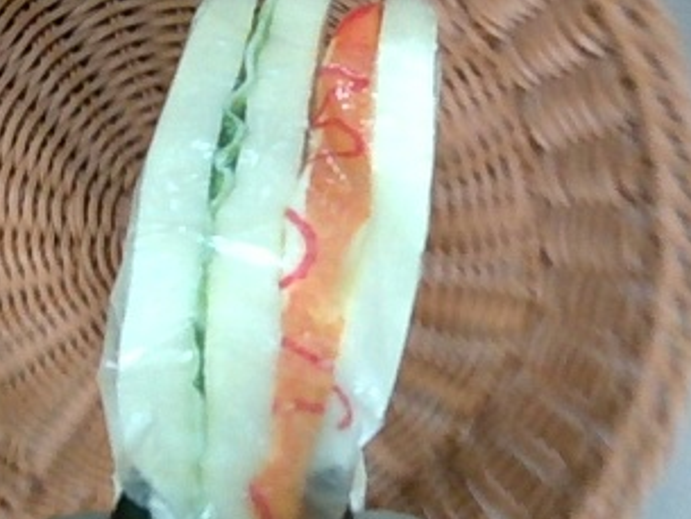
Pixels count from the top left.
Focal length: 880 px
From the camera's viewpoint, the farther of pixel [479, 499] and pixel [295, 125] is pixel [479, 499].
Pixel [637, 456] is at a depth of 0.25 metres.
Pixel [94, 298] sits 0.29 metres from the camera.
In this image, the depth of pixel [209, 395] is roughly 0.13 metres.
Pixel [10, 275] sits 0.29 metres from the camera.
